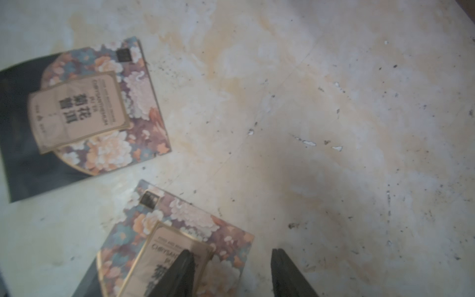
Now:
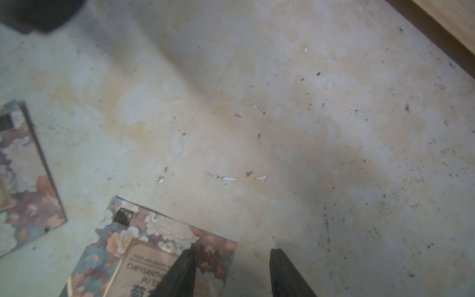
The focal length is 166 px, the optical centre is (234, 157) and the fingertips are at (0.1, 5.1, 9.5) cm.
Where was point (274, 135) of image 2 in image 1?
[351, 113]
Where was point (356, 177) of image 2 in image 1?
[419, 164]
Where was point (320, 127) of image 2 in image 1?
[392, 114]
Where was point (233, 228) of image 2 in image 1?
[309, 186]
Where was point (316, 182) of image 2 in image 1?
[383, 161]
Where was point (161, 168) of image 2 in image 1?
[252, 122]
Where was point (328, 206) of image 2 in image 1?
[392, 184]
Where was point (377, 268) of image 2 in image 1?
[428, 246]
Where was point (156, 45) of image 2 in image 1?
[254, 11]
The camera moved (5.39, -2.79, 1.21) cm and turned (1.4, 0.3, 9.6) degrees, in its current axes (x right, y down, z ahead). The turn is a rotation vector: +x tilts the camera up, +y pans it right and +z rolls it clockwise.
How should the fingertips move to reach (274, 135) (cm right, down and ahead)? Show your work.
Same point in image 1: (351, 113)
Lens distortion: small
With the camera's turn undone = (351, 113) rotated by (-1.4, -0.3, -9.6) degrees = (340, 99)
Disparity in x = 340 - 274 = 66 px
Pixels from centre = 340 - 234 = 106 px
Depth = (focal length * move right - pixels from centre * move ahead) / disparity = (166 * 5.39 - 106 * 1.21) / 66 = (894.74 - 128.26) / 66 = 766.48 / 66 = 11.6 cm
Right of the camera = (x - centre x) * depth / focal length = (274 - 234) * 11.6 / 166 = 2.8 cm
Down from the camera = (y - centre y) * depth / focal length = (135 - 157) * 11.6 / 166 = -1.5 cm
Offset = (right, down, depth) - fingertips = (2.8, -1.5, 11.6) - (0.1, 5.1, 9.5) = (2.7, -6.6, 2.1) cm
Between the fingers? no
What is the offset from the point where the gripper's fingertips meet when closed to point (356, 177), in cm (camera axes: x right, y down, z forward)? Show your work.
Same point in image 1: (419, 164)
Lens distortion: small
With the camera's turn undone = (419, 164) rotated by (-1.4, -0.3, -9.6) degrees = (416, 137)
Disparity in x = 416 - 356 = 60 px
Pixels from centre = 416 - 234 = 182 px
Depth = (focal length * move right - pixels from centre * move ahead) / disparity = (166 * 5.39 - 182 * 1.21) / 60 = (894.74 - 220.22) / 60 = 674.52 / 60 = 11.2 cm
Right of the camera ~ 8.2 cm
Down from the camera ~ 1.2 cm
Offset = (right, down, depth) - fingertips = (8.2, 1.2, 11.2) - (0.1, 5.1, 9.5) = (8.1, -3.9, 1.7) cm
Between the fingers? no
